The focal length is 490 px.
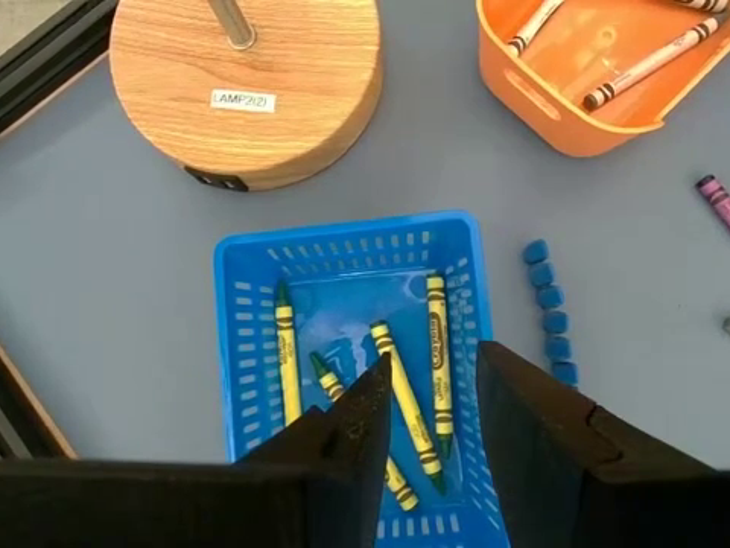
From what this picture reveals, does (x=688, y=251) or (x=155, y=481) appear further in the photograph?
(x=688, y=251)

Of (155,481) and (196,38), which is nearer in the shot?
(155,481)

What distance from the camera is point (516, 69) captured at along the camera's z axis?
21.7 cm

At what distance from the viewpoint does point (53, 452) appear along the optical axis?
0.259 metres

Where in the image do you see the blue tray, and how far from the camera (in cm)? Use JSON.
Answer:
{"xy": [242, 326], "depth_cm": 22.0}

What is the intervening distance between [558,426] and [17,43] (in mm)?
338

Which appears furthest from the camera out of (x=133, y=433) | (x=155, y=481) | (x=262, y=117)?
(x=133, y=433)

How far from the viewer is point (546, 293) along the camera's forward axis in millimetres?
246

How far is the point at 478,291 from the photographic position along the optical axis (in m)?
0.200

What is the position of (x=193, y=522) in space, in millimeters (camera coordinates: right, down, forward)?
(-13, 18, 36)

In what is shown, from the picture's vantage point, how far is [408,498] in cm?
23.8

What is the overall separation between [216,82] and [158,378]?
0.513ft

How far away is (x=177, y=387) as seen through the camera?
0.264 metres

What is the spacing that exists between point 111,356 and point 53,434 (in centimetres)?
5.1

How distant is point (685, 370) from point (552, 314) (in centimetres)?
7.4

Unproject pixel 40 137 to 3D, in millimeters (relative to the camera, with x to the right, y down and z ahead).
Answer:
(-186, -78, 285)

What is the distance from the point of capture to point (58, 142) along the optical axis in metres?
0.284

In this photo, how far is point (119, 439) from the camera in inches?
10.37
